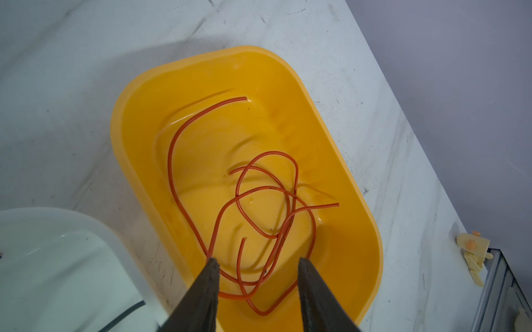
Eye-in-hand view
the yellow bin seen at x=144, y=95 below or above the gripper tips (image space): above
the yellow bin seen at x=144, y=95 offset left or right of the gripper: 8.0 cm left
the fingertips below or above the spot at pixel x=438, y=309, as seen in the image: above
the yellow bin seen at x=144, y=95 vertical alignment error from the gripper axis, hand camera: 6.9 cm up
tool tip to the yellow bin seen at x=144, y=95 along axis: 7.7 cm
